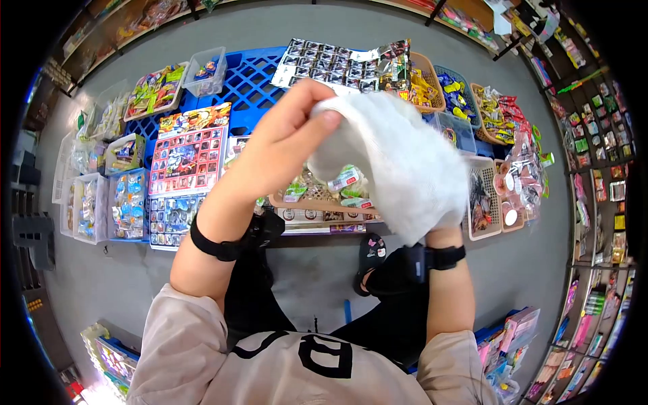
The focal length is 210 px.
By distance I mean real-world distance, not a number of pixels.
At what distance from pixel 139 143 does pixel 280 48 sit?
0.718 meters

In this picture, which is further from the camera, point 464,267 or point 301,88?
point 464,267

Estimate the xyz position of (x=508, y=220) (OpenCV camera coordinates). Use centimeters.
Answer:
(81.6, 4.7, 65.4)

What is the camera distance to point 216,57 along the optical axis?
664mm

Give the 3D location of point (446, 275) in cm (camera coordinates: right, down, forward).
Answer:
(19.6, 10.7, 28.2)

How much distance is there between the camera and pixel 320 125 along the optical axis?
6.12 inches

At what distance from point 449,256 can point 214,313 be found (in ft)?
1.150

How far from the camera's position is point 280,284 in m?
0.759

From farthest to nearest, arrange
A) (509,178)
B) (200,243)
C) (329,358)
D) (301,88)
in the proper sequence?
(509,178) > (329,358) > (200,243) > (301,88)

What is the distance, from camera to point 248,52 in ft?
2.179

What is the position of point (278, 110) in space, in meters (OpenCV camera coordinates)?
(-0.036, -0.076, 0.145)

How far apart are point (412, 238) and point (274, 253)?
2.108 feet

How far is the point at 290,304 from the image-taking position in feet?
2.520

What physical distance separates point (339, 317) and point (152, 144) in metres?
1.079

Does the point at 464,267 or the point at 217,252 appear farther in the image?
the point at 464,267

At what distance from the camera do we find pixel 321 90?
150 mm

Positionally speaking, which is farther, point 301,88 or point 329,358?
point 329,358

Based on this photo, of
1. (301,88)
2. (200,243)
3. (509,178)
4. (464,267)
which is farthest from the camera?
(509,178)

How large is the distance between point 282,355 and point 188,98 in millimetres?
929

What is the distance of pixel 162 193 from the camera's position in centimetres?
58.3

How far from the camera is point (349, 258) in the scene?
0.802 metres

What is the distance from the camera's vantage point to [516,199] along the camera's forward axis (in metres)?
0.653

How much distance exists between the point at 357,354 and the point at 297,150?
275 mm
